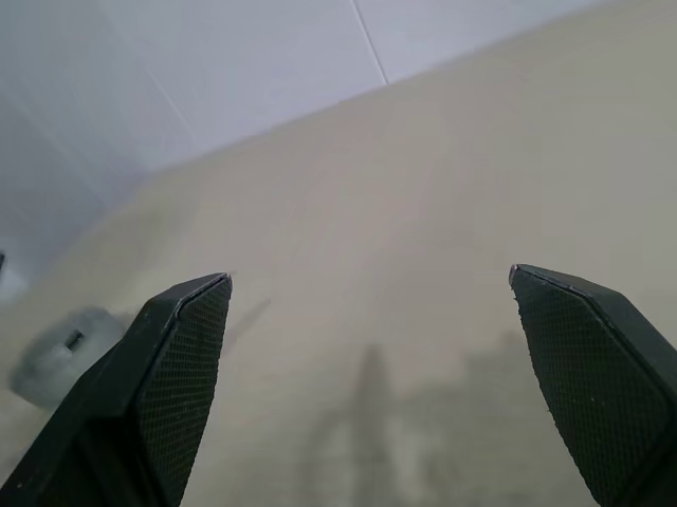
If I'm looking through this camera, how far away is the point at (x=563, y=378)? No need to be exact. 8 centimetres
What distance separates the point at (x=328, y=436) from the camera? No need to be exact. 20 centimetres
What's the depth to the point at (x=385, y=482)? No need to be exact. 17 centimetres
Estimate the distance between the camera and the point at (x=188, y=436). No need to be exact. 8 centimetres
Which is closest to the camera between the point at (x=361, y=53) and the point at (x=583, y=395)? the point at (x=583, y=395)
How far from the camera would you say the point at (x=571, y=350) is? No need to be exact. 8 centimetres
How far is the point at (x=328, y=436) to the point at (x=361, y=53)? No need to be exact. 55 centimetres
